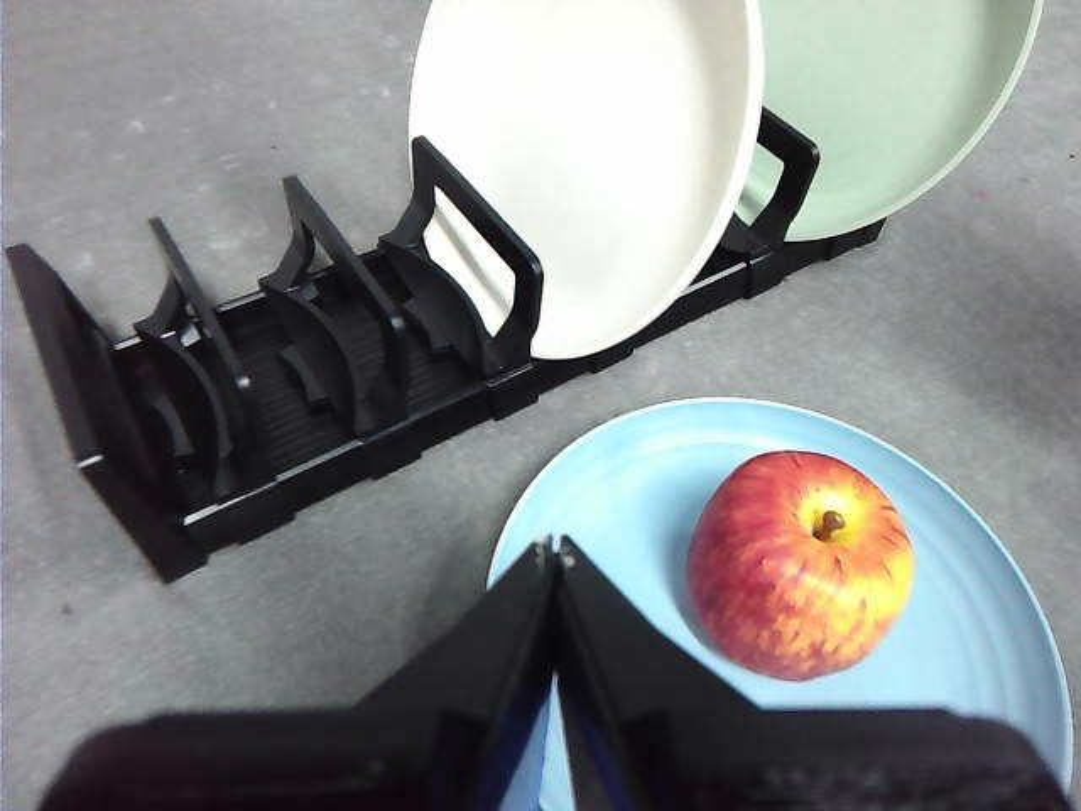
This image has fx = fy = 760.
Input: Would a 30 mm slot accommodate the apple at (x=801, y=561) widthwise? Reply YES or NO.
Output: NO.
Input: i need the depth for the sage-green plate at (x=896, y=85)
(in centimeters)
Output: Approximately 38.1 cm.
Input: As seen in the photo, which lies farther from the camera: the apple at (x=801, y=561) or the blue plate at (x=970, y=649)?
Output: The blue plate.
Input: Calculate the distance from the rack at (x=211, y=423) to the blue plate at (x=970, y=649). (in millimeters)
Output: Approximately 308 mm.
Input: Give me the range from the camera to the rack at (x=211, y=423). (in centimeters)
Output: Approximately 31.5 cm.
